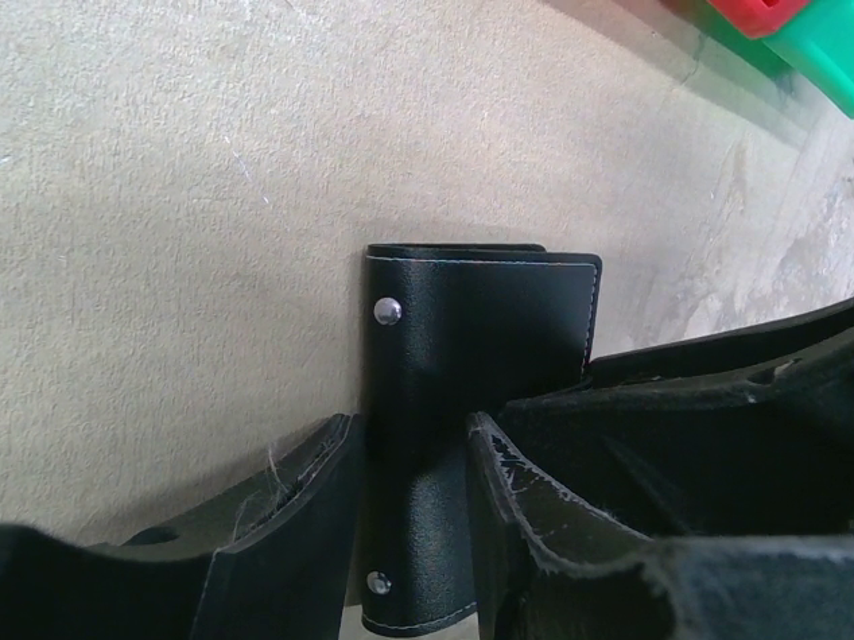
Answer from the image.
does the gripper need to shift left to line up with the black card holder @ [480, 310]
=> no
Tool tip moves 50 millimeters along its heading. Still short of the black card holder afterwards?
=> no
